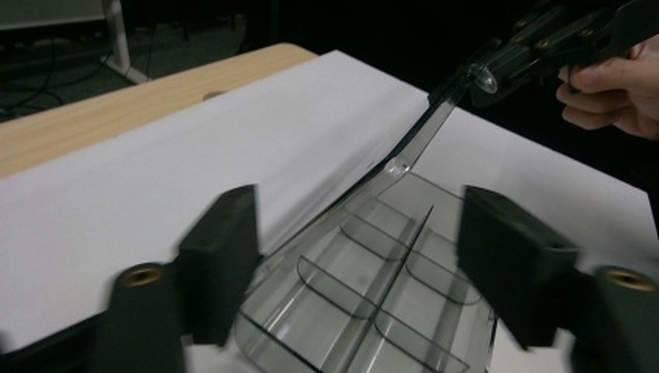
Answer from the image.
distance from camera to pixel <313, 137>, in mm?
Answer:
Around 371 mm.
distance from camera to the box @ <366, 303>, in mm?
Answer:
Around 209 mm.
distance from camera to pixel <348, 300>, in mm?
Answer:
Around 217 mm.
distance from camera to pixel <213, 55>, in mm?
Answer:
Around 2003 mm.
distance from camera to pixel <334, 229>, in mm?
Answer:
Around 275 mm.
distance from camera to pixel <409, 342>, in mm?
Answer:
Around 220 mm.
